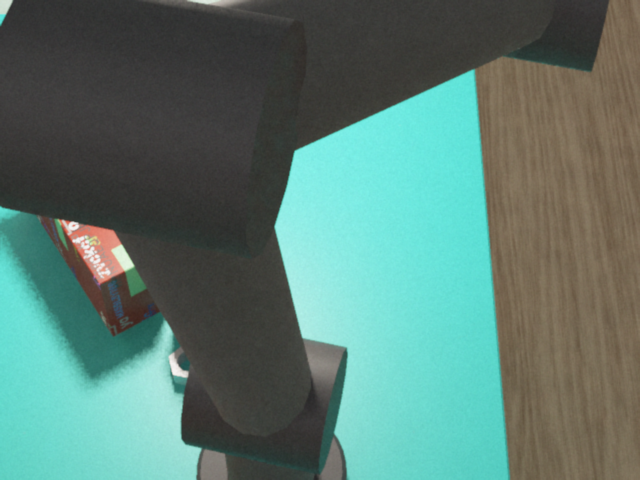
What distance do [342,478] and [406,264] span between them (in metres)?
0.244

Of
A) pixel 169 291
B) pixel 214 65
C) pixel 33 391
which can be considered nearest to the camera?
pixel 214 65

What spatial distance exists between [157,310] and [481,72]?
151.6 cm

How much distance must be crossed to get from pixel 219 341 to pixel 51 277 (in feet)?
1.897

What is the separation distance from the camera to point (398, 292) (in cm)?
125.0

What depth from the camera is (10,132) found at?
1.630 feet

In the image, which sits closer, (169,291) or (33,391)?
(169,291)

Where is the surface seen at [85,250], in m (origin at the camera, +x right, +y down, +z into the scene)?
(-0.206, 0.009, 1.164)

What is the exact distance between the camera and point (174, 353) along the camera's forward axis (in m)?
1.195

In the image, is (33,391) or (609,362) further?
(609,362)

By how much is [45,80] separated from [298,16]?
0.429 feet

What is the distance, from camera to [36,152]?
1.632ft

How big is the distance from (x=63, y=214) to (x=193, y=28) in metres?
0.092

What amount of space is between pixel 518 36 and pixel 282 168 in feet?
0.863

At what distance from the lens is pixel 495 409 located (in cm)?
118.3

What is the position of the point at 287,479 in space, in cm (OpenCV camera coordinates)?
(-2.6, 18.9, 104.9)

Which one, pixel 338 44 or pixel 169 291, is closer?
pixel 338 44

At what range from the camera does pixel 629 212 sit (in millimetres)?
2435

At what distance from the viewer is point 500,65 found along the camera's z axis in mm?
2628

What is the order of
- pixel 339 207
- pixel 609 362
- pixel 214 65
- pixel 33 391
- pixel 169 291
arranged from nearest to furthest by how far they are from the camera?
1. pixel 214 65
2. pixel 169 291
3. pixel 33 391
4. pixel 339 207
5. pixel 609 362

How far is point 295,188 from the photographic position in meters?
1.315

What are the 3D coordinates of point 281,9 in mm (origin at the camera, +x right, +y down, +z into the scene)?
(-17, -100, 574)

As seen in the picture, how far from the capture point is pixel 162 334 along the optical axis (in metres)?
1.225
